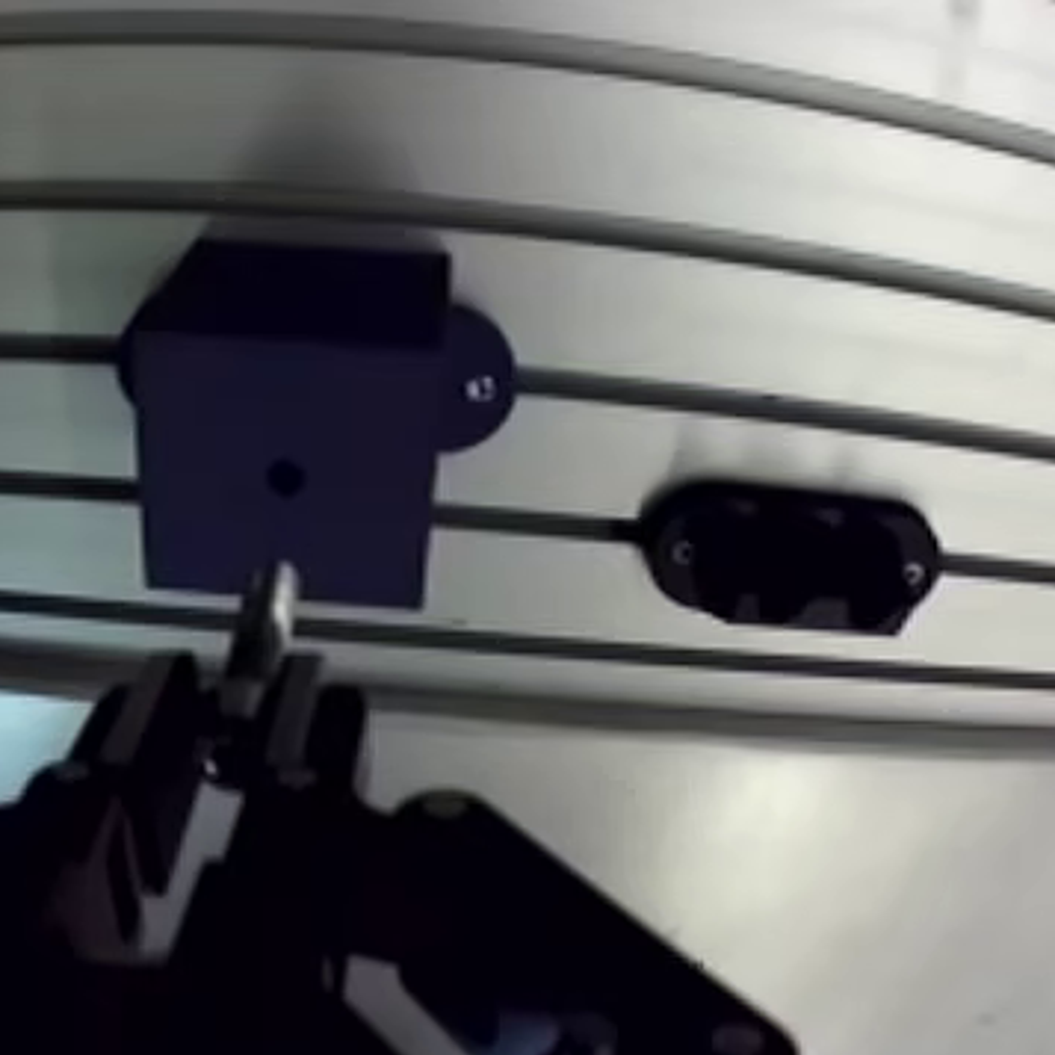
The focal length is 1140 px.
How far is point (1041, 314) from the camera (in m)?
0.320
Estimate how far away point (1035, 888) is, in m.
0.461
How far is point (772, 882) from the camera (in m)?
0.455
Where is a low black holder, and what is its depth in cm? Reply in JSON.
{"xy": [317, 376], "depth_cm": 26.1}
